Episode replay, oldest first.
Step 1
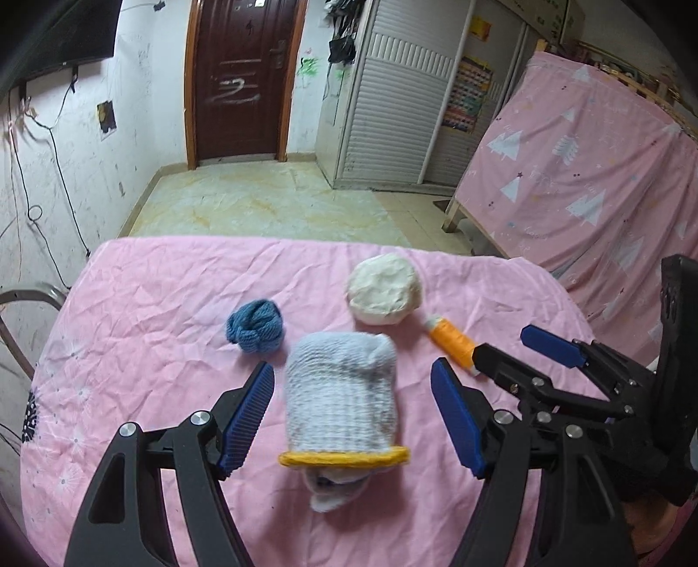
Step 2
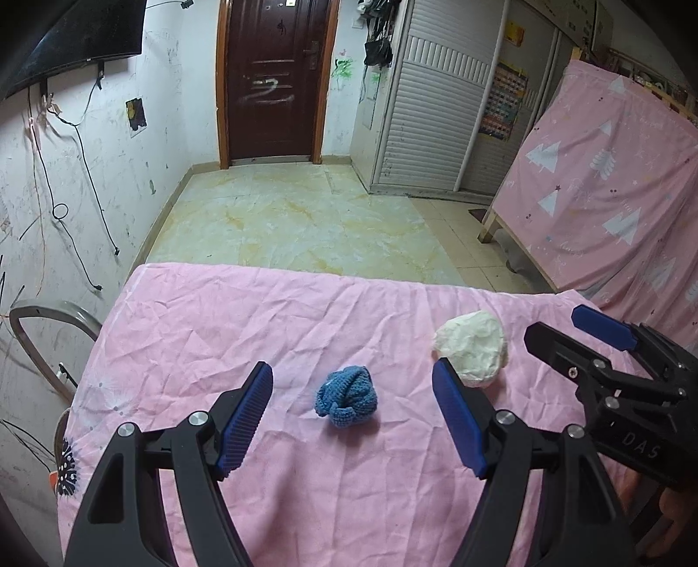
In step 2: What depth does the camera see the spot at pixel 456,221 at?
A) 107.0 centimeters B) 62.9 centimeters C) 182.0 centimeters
C) 182.0 centimeters
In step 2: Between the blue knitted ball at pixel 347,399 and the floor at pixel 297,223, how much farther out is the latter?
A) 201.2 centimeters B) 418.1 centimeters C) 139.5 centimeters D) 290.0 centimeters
C) 139.5 centimeters
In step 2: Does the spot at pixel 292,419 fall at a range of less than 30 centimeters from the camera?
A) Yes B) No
A) Yes
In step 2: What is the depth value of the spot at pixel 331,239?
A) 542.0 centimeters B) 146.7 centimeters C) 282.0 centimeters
B) 146.7 centimeters
